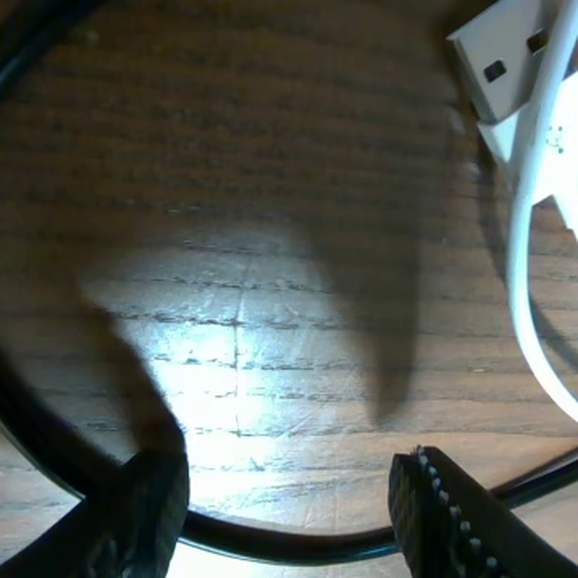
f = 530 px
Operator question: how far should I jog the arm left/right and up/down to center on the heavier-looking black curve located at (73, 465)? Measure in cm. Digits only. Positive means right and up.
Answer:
-3.6, +0.6
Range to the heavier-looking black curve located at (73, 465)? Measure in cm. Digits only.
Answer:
9.0
